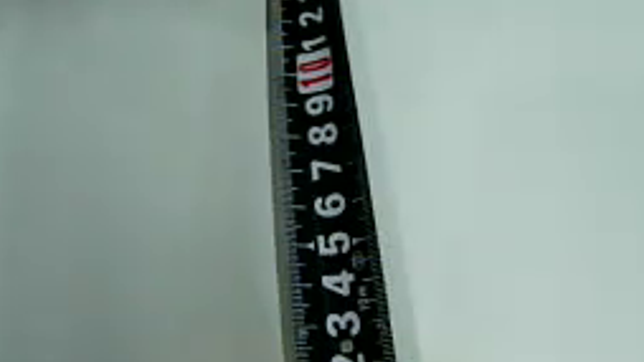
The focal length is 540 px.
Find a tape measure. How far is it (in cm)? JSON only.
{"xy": [333, 282], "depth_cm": 11.8}
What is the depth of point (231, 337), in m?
0.129
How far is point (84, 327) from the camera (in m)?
0.129
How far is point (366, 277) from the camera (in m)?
0.118
